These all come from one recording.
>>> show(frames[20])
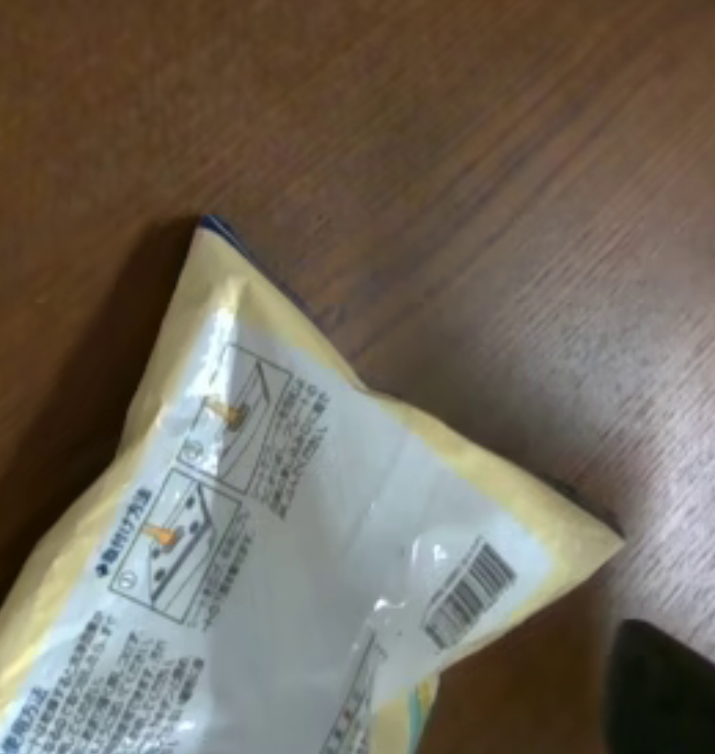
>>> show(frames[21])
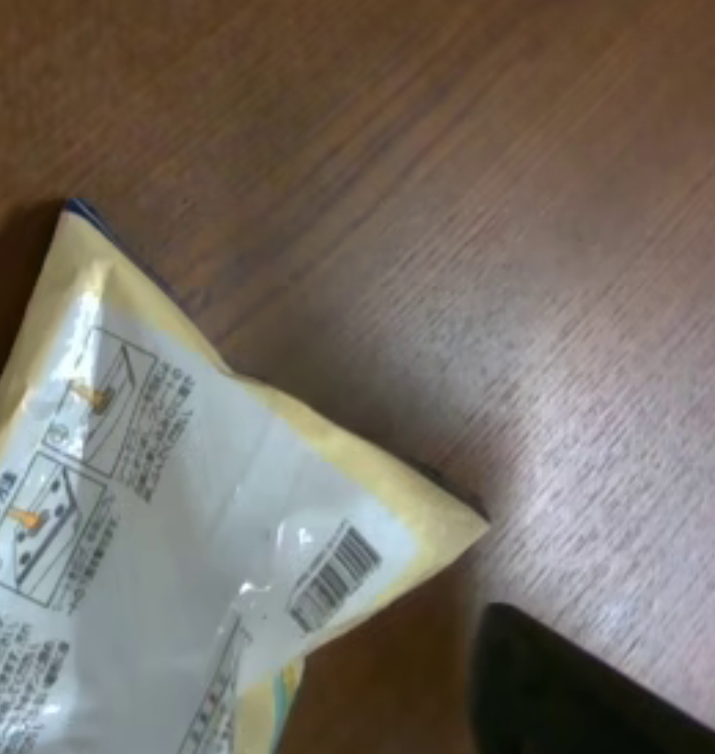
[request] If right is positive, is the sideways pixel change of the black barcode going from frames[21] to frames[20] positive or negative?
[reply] positive
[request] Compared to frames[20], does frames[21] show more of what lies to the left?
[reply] no
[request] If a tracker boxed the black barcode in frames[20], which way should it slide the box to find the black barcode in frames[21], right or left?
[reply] left
